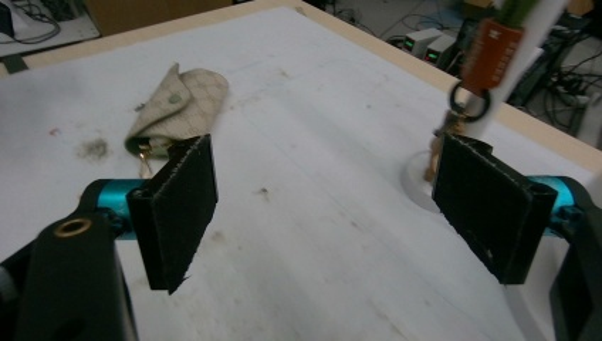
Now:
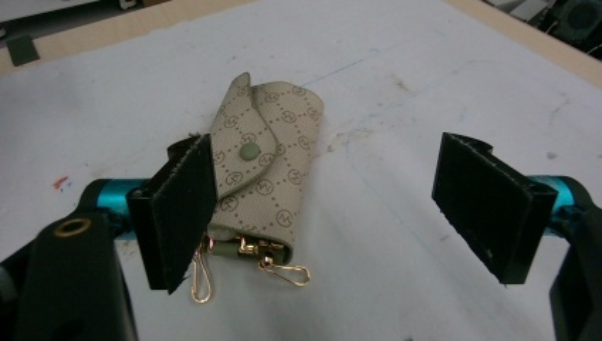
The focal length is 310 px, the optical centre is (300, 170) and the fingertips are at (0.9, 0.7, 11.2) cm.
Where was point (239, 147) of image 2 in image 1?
[168, 97]
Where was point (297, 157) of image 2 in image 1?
[205, 105]
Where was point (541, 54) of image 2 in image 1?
[379, 55]
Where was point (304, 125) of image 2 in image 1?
[212, 90]
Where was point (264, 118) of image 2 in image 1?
[186, 85]
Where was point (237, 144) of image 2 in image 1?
[167, 96]
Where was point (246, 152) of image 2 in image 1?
[172, 99]
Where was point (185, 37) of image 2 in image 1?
[140, 51]
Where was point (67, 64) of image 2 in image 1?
[50, 70]
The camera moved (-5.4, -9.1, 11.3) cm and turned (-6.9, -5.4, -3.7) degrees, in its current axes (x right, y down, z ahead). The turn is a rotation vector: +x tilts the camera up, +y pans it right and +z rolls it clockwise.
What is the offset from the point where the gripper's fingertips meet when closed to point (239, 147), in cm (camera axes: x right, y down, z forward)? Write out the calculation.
In image 1: (168, 97)
Lens distortion: small
Corrected for the turn = (168, 97) rotated by (6.9, 5.4, 3.7) degrees = (203, 52)
Parallax in y = 52 - 147 = -95 px
Pixels from centre = 52 - 170 = -118 px
Depth = (focal length * move down - pixels from centre * move ahead) / parallax = (310 * (-9.1) - (-118) * 11.3) / (-95) = (-2821 - (-1333.4)) / (-95) = -1487.6 / (-95) = 15.7 cm
Right of the camera = (x - centre x) * depth / focal length = (239 - 300) * 15.7 / 310 = -3.1 cm
Down from the camera = (y - centre y) * depth / focal length = (147 - 170) * 15.7 / 310 = -1.2 cm
From the fingertips = (right, down, depth) - fingertips = (-3.1, -1.2, 15.7) - (0.9, 0.7, 11.2) = (-4.0, -1.9, 4.5) cm
Between the fingers? no
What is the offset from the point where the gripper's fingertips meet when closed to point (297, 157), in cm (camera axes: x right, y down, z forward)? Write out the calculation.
In image 1: (205, 105)
Lens distortion: small
Corrected for the turn = (205, 105) rotated by (6.9, 5.4, 3.7) degrees = (239, 62)
Parallax in y = 62 - 157 = -95 px
Pixels from centre = 62 - 170 = -108 px
Depth = (focal length * move down - pixels from centre * move ahead) / parallax = (310 * (-9.1) - (-108) * 11.3) / (-95) = (-2821 - (-1220.4)) / (-95) = -1600.6 / (-95) = 16.8 cm
Right of the camera = (x - centre x) * depth / focal length = (297 - 300) * 16.8 / 310 = -0.2 cm
Down from the camera = (y - centre y) * depth / focal length = (157 - 170) * 16.8 / 310 = -0.7 cm
From the fingertips = (right, down, depth) - fingertips = (-0.2, -0.7, 16.8) - (0.9, 0.7, 11.2) = (-1.1, -1.4, 5.6) cm
Between the fingers? no
